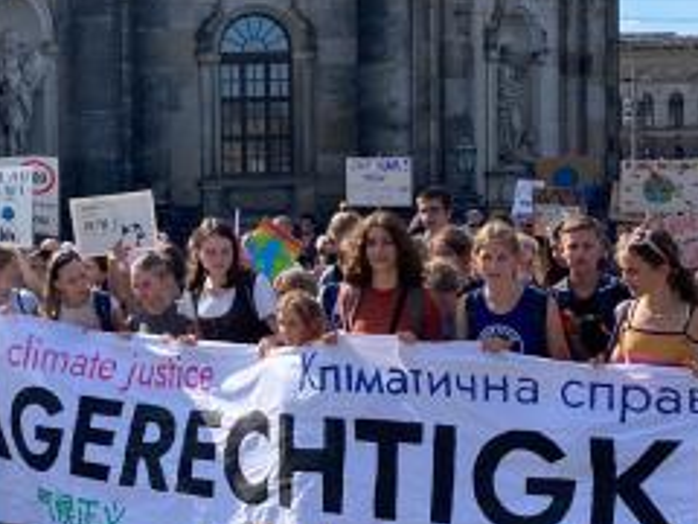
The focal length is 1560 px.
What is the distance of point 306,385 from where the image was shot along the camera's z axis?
7770 millimetres

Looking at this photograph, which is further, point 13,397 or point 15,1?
point 15,1

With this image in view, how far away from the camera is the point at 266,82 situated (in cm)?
2955

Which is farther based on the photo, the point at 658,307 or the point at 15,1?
the point at 15,1

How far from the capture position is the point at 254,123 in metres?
29.6

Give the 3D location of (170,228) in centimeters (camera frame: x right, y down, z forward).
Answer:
(-320, -60, 2789)

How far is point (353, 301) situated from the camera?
8.03 m

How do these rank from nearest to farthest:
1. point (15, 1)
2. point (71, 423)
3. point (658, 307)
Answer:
1. point (658, 307)
2. point (71, 423)
3. point (15, 1)

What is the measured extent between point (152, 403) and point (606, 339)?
244 cm

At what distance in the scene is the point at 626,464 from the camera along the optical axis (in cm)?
712

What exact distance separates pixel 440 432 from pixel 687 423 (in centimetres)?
117

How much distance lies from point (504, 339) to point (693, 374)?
944mm

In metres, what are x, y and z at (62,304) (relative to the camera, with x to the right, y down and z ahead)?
(-1.67, 0.25, 9.06)

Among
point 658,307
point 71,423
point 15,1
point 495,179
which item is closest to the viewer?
point 658,307

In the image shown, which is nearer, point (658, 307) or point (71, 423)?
point (658, 307)

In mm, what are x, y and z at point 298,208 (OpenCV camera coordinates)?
(-964, -1019, 29538)

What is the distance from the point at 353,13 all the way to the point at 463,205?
4149mm

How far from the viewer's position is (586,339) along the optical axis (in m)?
8.27

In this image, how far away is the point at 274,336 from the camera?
830 cm

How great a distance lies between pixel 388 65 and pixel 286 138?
257 centimetres

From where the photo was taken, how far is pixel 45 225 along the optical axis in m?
14.0

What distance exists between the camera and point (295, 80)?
96.5 ft

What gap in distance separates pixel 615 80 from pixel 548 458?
1169 inches
